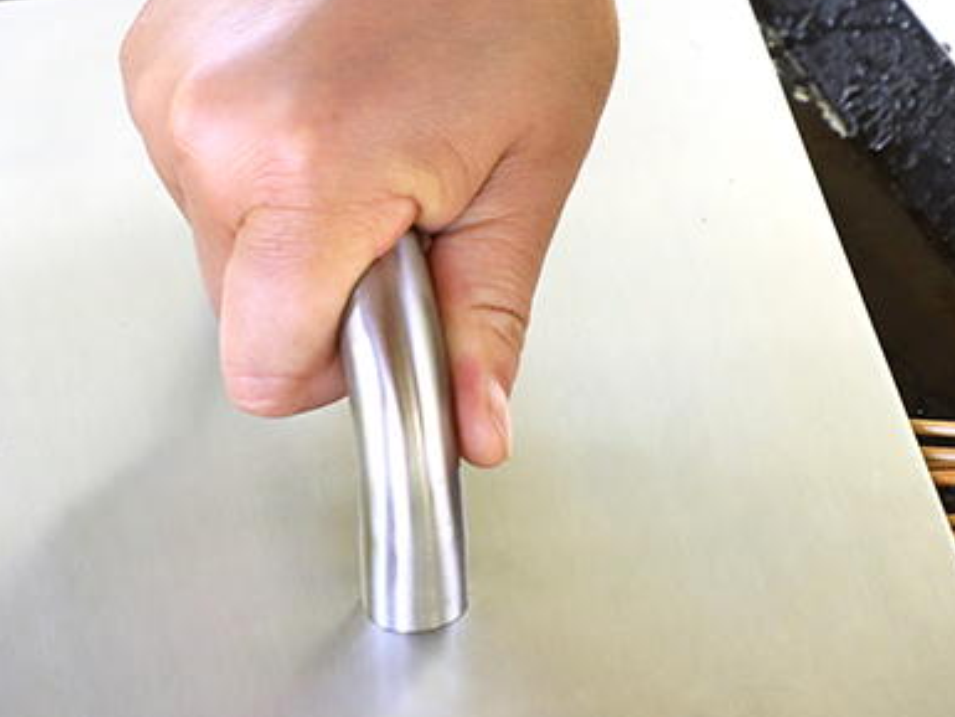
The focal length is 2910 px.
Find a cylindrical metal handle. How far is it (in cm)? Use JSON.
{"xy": [403, 447], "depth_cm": 46.4}
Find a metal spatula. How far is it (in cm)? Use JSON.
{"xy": [229, 539], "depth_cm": 50.5}
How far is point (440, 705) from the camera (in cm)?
48.6
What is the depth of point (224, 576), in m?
0.50
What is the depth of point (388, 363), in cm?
46.1
